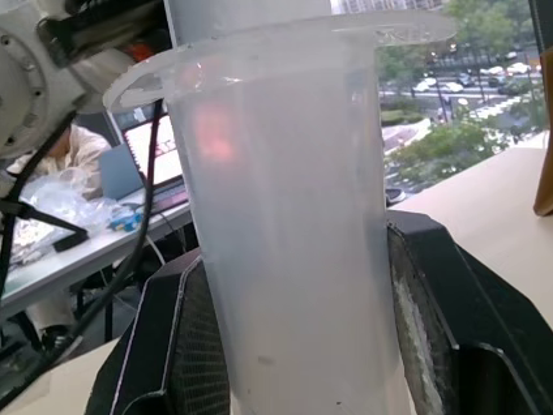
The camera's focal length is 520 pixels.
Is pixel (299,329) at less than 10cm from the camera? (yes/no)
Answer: yes
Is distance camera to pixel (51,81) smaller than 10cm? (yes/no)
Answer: no
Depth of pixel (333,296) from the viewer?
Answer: 8.3cm
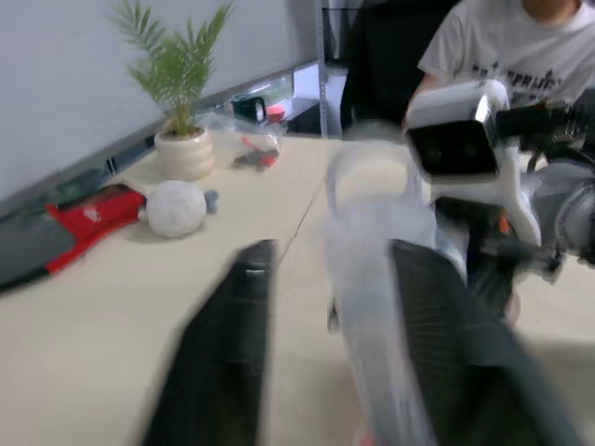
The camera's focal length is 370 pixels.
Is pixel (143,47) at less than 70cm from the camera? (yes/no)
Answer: yes
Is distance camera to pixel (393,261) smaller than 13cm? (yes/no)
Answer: yes
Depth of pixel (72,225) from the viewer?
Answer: 48.4cm
